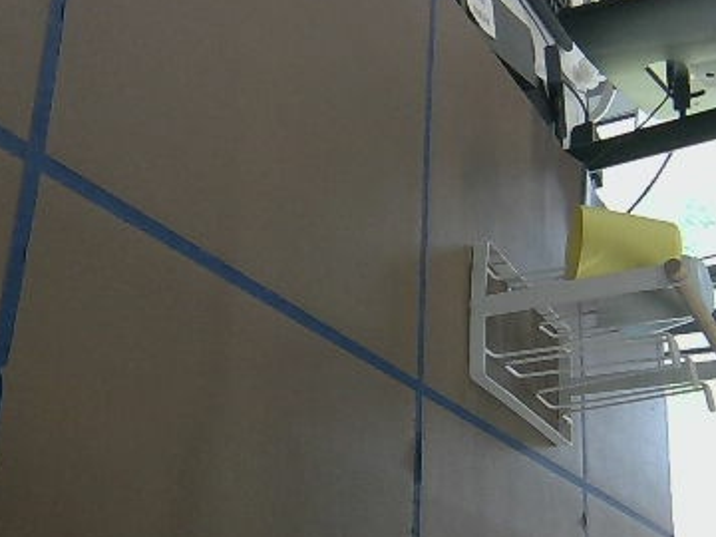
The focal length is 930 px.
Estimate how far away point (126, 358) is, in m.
0.460
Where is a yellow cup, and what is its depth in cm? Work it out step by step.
Location: (609, 239)
Endpoints: (623, 213), (623, 269)
Size in pixels = 269 − 213 = 56 px
Physical size ≈ 4.9 cm
Distance = focal length × physical size ÷ size in pixels = 930 × 4.9 ÷ 56 = 81.4 cm
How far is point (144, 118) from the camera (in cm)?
49.3
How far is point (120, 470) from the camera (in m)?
0.447
